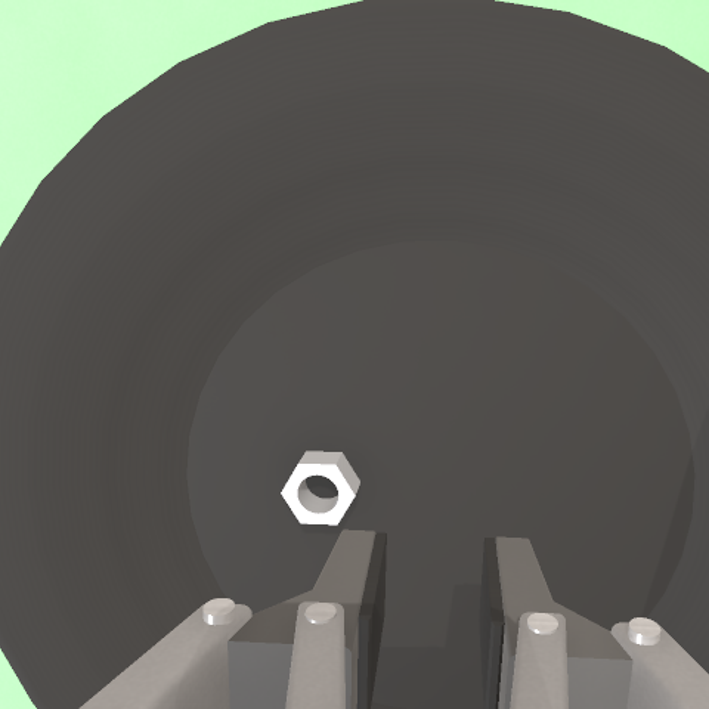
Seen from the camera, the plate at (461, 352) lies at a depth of 17.6 centimetres.
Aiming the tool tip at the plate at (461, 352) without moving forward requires 0.6 centimetres to the right and 3.2 centimetres up.
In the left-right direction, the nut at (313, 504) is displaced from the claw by 3.1 centimetres to the left.
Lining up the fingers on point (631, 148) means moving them 4.1 centimetres to the right and 8.0 centimetres up.
